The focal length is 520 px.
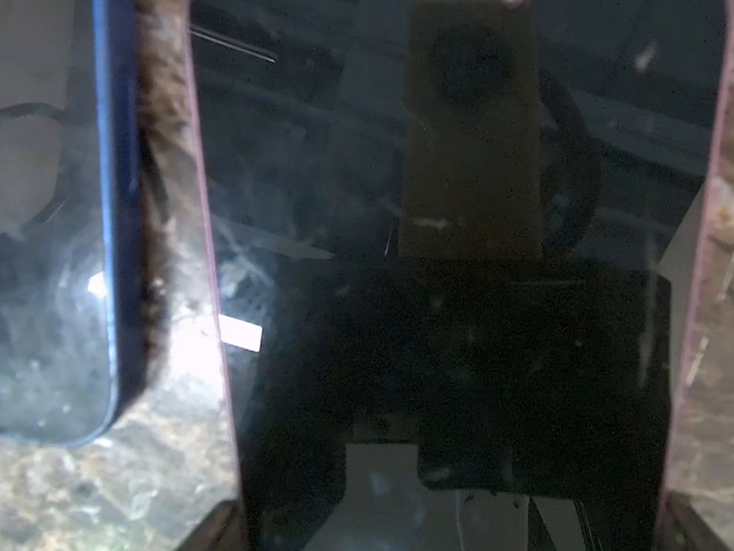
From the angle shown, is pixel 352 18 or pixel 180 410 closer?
pixel 352 18

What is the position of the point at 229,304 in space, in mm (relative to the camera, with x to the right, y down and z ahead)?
(-21, 4, 91)

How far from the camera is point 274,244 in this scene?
0.085 meters

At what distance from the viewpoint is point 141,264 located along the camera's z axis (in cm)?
9.3

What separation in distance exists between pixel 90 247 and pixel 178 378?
27 mm

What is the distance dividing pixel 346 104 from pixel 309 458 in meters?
0.054

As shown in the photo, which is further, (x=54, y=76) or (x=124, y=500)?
(x=124, y=500)

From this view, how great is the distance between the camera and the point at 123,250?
8.6 cm

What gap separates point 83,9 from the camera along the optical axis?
7.3 centimetres

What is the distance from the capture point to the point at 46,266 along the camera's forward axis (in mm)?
88

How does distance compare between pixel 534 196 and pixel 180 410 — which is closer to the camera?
pixel 534 196

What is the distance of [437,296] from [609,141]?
0.112 ft

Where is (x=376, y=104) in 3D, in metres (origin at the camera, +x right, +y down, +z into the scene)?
(0.002, -0.024, 0.076)

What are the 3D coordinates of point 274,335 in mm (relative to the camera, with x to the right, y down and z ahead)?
(-14, 9, 89)

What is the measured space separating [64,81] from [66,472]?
69 millimetres

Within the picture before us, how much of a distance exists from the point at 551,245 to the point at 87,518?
0.330 ft

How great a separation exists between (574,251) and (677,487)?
0.048 m

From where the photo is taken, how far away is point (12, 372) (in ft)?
0.312

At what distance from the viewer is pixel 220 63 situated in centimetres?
7.9

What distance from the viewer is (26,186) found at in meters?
0.084

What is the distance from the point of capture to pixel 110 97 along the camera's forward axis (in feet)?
0.250
